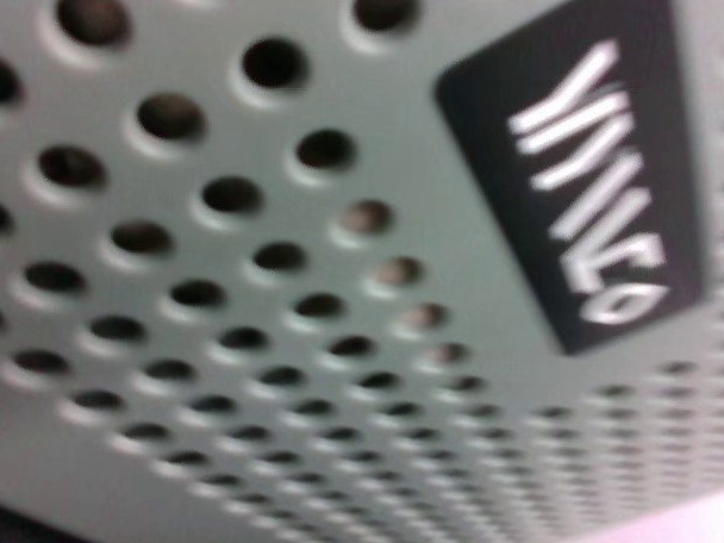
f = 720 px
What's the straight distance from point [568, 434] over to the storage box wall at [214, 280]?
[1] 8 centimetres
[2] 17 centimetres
1
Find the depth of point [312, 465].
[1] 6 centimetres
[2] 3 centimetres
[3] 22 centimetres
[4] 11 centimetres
4
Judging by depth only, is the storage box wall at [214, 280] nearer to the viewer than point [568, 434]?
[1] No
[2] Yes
2
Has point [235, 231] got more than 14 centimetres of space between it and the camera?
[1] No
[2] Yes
1
